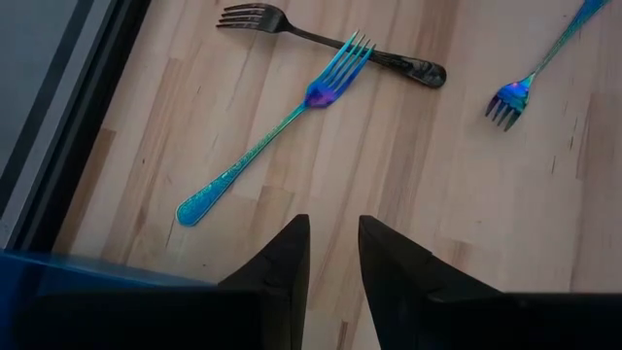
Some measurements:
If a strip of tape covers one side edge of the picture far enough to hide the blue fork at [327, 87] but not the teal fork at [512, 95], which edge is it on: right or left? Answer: left
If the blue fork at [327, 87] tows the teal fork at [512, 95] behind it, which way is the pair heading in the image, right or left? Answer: left
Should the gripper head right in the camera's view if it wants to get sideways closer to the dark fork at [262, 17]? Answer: no
